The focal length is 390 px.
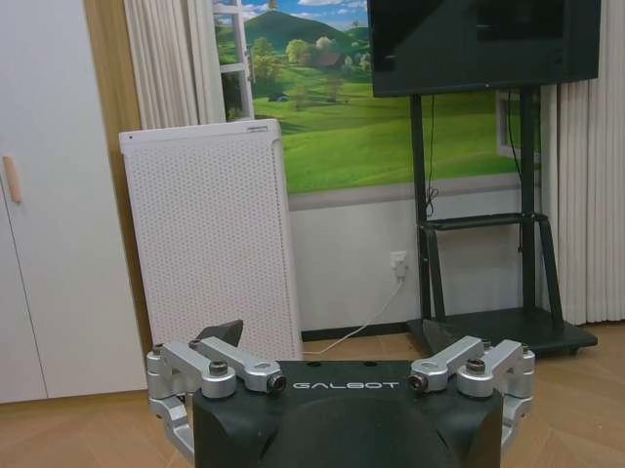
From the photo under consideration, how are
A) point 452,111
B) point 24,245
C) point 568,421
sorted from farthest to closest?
1. point 452,111
2. point 24,245
3. point 568,421

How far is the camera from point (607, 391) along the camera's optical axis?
4.584ft

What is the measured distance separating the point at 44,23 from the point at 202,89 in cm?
57.8

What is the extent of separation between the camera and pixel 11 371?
1510 mm

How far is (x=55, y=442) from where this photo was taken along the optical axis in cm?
136.6

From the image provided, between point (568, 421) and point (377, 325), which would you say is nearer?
point (568, 421)

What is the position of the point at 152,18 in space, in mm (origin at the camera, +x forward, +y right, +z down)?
(1624, -695, -953)

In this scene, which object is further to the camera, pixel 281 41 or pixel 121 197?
pixel 281 41

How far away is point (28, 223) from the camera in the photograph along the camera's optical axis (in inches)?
55.47

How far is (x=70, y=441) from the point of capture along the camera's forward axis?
4.476ft

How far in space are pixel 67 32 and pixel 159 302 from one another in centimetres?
99.5

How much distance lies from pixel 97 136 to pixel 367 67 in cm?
121.1

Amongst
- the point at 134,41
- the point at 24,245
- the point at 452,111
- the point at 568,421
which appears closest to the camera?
the point at 568,421

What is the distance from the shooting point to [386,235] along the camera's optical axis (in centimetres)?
194.9

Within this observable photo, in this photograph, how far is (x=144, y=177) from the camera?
1.361 meters

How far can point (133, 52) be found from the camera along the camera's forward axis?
164.0cm

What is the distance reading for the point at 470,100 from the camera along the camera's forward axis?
6.056ft

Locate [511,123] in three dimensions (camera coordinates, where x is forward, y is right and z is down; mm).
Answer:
(1865, 957, -573)

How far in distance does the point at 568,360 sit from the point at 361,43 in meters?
1.681

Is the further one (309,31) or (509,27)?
(309,31)

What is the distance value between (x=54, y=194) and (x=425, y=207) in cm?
151.8

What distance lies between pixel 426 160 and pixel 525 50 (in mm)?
600

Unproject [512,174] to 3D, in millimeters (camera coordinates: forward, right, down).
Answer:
(1906, 981, -332)
